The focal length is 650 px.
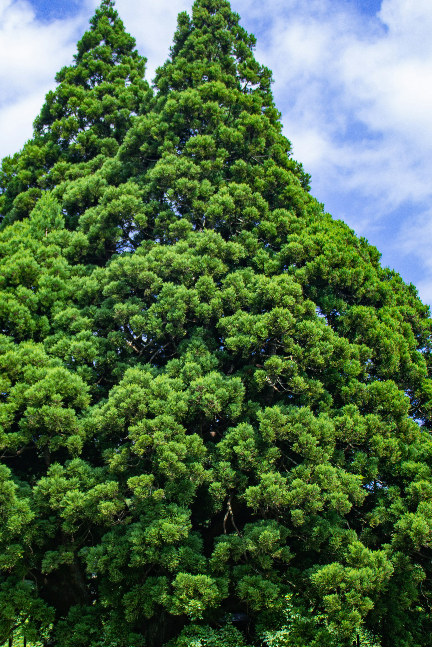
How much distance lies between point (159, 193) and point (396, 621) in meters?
8.30

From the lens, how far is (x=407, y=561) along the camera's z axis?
9933 millimetres

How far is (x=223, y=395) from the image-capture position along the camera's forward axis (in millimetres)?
9839

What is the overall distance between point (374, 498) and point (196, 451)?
10.2ft

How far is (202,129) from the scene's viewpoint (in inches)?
501

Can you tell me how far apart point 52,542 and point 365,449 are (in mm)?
5261

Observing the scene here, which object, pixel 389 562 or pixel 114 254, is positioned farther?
pixel 114 254

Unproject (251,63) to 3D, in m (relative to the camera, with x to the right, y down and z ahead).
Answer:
(0.71, -5.48, 14.10)

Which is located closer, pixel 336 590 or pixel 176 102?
pixel 336 590

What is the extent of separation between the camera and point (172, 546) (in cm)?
899

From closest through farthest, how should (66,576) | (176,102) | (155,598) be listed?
1. (155,598)
2. (66,576)
3. (176,102)

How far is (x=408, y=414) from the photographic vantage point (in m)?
11.6

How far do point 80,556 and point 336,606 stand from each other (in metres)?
3.79

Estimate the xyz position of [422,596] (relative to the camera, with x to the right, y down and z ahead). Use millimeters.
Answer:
(3171, 4234, 10372)

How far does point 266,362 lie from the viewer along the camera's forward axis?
33.9 ft

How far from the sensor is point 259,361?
11.1 metres

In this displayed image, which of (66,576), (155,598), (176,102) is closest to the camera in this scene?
(155,598)

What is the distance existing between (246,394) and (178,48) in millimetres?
7937

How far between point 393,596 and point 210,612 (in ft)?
9.08

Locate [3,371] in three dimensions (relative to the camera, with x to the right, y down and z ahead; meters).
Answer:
(-3.40, 0.75, 10.17)

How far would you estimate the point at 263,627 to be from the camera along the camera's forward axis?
9.27 m

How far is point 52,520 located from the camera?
32.0 feet

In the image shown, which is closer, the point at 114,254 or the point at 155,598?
the point at 155,598
